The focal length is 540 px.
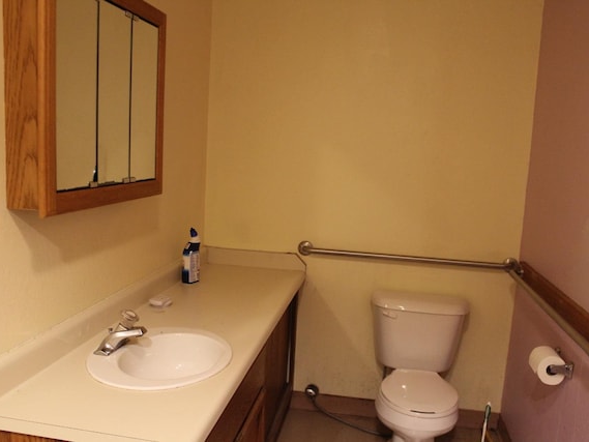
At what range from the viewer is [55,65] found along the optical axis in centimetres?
126

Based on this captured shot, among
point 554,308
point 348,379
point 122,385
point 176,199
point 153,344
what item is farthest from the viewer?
point 348,379

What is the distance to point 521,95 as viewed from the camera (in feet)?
7.91

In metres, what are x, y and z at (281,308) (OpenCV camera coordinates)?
(-0.05, 0.33, 2.00)

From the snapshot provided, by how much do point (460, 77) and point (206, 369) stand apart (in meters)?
1.70

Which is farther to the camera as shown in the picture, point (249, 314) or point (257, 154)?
point (257, 154)

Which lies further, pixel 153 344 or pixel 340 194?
pixel 340 194

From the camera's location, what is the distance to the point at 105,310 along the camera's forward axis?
1.66 m

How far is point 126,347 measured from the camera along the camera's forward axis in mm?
1545

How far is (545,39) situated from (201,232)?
1.77m

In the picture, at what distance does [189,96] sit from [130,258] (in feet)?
2.68

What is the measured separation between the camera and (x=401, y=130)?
2.50m

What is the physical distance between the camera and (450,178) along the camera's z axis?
2.50 metres

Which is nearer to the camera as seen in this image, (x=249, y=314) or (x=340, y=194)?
(x=249, y=314)

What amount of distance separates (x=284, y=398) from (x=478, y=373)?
3.12 ft

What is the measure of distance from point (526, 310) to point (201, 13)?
1931 mm

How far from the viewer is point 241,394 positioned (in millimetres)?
1619

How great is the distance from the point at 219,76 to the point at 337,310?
126cm

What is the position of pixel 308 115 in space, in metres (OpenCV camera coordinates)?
(0.07, -0.50, 2.54)

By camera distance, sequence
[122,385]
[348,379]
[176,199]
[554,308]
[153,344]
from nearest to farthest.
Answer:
[122,385] < [153,344] < [554,308] < [176,199] < [348,379]

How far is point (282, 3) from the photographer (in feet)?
8.19

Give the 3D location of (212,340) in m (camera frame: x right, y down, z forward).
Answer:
(-0.25, 0.36, 1.64)

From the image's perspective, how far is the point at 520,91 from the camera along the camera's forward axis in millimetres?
2409
